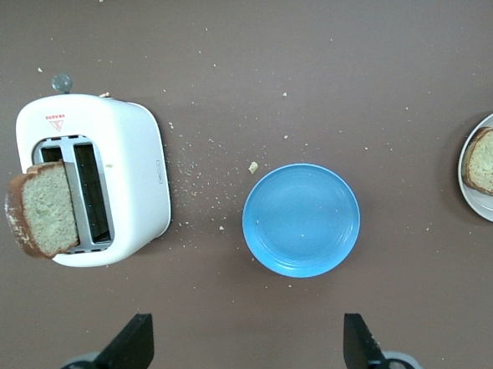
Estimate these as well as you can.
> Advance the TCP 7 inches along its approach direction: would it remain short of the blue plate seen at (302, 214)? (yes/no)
Yes
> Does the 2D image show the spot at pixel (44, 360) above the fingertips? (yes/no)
No.
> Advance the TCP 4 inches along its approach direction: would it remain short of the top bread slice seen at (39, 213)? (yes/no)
Yes
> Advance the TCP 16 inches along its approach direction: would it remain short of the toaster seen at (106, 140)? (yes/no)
No
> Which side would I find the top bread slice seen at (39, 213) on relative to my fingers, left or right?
Confirmed: left.
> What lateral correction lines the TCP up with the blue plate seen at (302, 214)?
Maybe 6.4 centimeters to the right.
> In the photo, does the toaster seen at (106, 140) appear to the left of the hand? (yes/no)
Yes
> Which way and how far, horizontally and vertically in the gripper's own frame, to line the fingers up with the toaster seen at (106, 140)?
It's 19.0 centimeters to the left and 11.2 centimeters up in the gripper's frame.
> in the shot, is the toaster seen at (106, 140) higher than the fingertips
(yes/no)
Yes.
